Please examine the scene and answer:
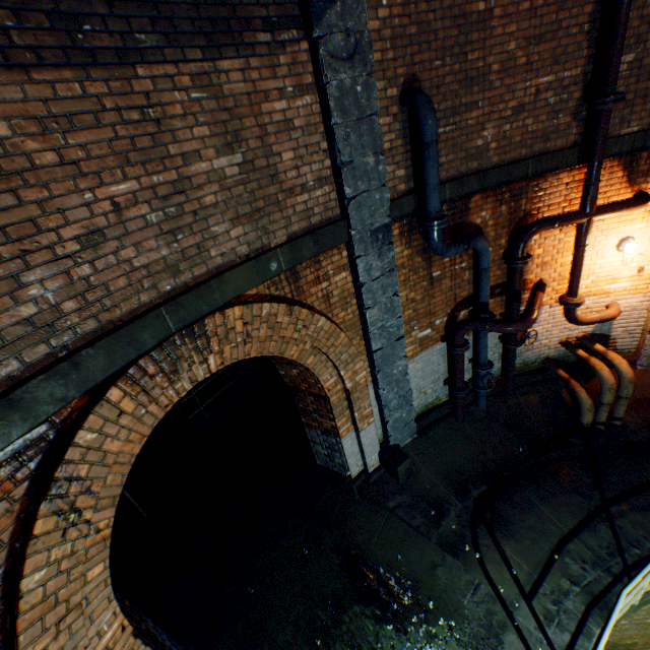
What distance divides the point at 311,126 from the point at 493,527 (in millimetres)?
6345

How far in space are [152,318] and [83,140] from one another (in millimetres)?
1356

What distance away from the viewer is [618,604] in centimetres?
329

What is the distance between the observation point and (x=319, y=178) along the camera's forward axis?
151 inches

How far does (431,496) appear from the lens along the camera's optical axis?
5703 mm

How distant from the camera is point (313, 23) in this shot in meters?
3.12

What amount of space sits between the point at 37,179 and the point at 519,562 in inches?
275

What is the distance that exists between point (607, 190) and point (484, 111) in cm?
257

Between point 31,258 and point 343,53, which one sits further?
point 343,53

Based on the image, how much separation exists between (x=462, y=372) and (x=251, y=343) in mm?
4086

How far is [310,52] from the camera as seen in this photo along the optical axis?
334cm

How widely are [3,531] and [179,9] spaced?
4.00m

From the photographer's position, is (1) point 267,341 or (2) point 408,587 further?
(2) point 408,587

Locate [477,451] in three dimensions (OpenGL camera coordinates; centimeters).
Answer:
(292, -242, -621)

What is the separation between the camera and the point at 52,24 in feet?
6.88

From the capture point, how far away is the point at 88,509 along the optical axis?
2445 mm

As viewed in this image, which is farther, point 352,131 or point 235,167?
point 352,131

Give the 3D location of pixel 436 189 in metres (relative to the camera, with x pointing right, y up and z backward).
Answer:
(1.43, 1.75, -4.19)

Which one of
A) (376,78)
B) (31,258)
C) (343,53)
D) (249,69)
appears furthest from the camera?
(376,78)

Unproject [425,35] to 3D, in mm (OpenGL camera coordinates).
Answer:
(1186, 3438, -3854)

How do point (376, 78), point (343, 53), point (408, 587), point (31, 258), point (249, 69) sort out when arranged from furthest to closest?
point (408, 587), point (376, 78), point (343, 53), point (249, 69), point (31, 258)

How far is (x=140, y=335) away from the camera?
8.83 ft

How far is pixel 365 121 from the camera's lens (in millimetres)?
3709
